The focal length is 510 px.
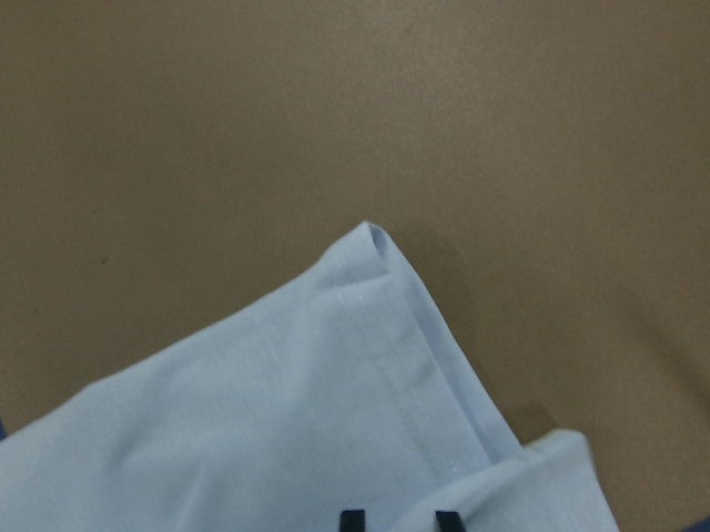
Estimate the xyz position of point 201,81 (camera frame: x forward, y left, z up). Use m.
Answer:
(0.213, 0.064, 0.076)

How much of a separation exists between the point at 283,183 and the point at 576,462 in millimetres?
144

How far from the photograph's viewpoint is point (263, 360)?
0.188m

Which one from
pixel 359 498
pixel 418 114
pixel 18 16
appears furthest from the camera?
pixel 18 16

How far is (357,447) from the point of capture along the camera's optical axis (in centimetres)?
17.7

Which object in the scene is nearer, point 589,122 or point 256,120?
point 589,122

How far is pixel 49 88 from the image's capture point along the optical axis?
0.224 meters

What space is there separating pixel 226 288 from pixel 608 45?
0.170 meters

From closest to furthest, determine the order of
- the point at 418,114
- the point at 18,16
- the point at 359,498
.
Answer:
the point at 359,498 → the point at 418,114 → the point at 18,16

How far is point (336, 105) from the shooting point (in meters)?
0.203

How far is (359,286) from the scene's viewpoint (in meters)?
0.183

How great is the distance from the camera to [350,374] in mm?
180

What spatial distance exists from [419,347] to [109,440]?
119 mm

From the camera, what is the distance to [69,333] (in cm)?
20.9

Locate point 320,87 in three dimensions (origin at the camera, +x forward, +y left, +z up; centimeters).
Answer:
(20.5, 1.4, 7.1)

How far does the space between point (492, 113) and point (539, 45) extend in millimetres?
31

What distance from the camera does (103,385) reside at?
7.64 inches

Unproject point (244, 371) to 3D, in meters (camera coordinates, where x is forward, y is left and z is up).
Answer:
(0.188, 0.041, -0.040)

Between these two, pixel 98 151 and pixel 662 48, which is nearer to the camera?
pixel 662 48

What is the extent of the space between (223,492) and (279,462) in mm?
22

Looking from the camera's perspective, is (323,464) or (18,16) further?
(18,16)

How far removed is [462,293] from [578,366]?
46 mm

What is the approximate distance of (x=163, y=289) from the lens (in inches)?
8.07
